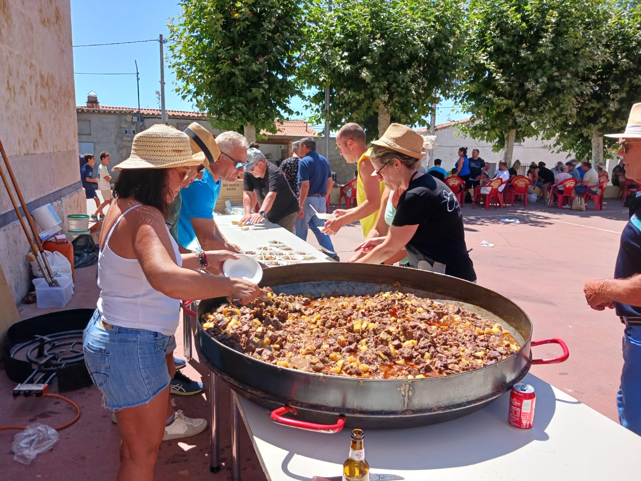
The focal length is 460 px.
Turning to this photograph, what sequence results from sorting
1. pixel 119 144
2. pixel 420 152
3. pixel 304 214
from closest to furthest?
pixel 420 152, pixel 304 214, pixel 119 144

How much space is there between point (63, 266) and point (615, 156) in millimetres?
27987

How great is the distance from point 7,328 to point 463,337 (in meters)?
4.13

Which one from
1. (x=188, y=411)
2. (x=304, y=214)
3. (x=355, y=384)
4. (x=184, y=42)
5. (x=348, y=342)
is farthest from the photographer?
(x=184, y=42)

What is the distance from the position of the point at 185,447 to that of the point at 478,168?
16.8 meters

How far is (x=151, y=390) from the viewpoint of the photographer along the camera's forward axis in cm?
201

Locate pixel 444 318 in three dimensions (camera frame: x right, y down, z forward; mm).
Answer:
(686, 433, 2578)

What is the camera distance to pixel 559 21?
16812 millimetres

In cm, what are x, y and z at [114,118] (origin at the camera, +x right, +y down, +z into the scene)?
(-1402, -830, 3158)

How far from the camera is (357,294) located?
3152 mm

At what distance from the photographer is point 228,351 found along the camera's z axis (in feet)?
6.03

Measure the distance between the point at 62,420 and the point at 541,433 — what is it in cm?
322

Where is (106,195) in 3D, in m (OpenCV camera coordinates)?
(-6.36, -1.33, 13.80)

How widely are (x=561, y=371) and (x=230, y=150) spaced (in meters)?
3.69

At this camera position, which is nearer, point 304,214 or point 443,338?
point 443,338

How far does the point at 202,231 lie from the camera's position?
347cm

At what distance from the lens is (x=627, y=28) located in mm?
18594

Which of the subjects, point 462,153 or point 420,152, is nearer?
point 420,152

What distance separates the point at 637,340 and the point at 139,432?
236 centimetres

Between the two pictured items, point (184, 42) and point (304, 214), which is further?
point (184, 42)

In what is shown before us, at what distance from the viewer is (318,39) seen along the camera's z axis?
14.9m

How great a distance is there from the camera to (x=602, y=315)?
597cm

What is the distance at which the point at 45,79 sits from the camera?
7391mm
